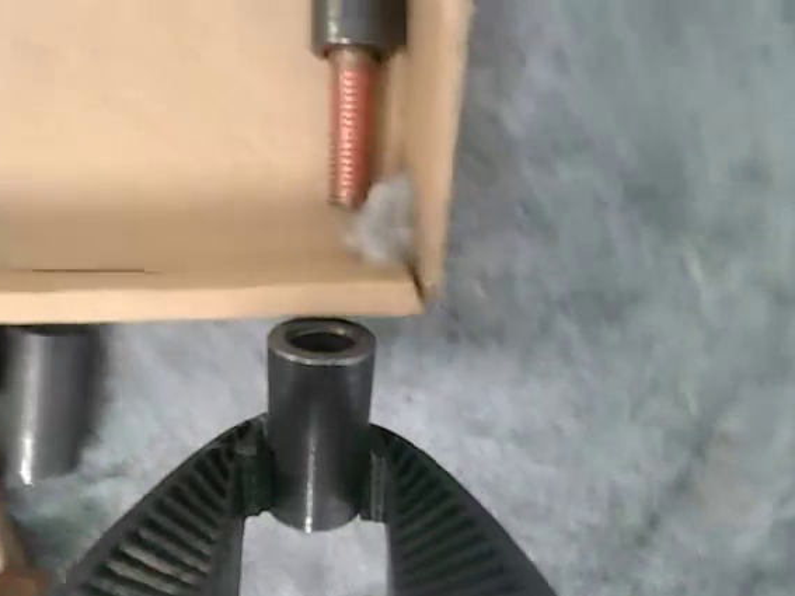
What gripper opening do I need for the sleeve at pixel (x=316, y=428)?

around 0.017 meters

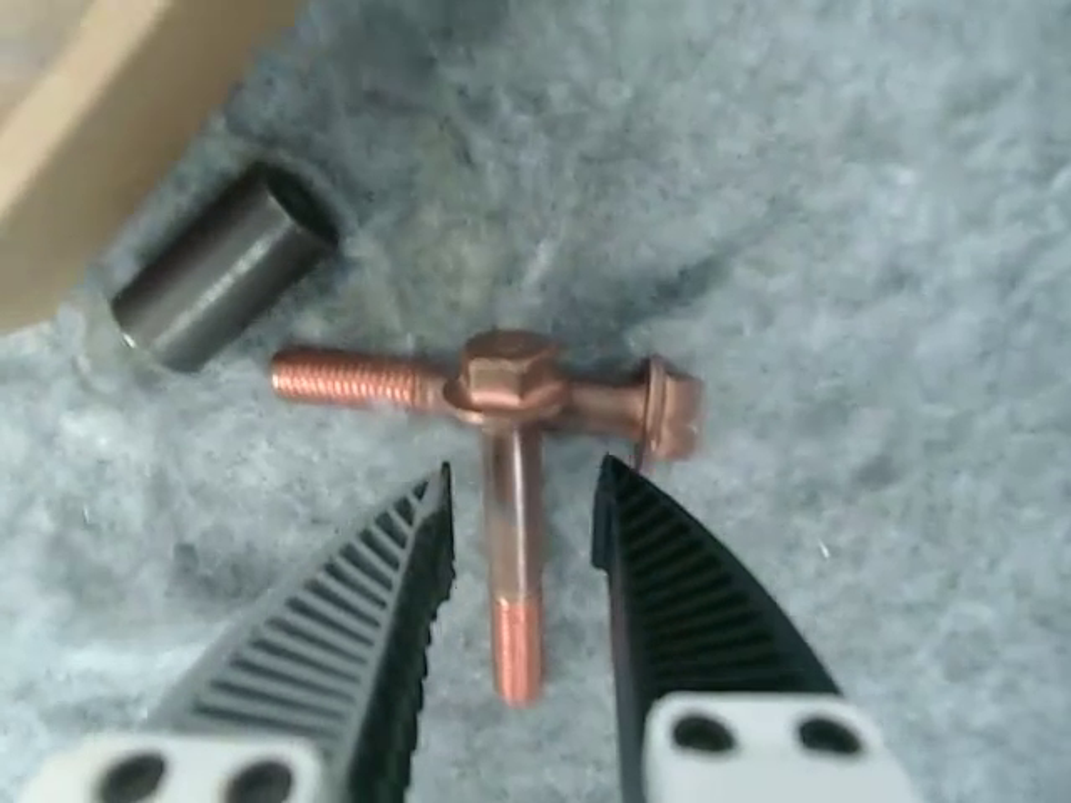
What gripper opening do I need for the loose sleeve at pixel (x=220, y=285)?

around 0.019 meters

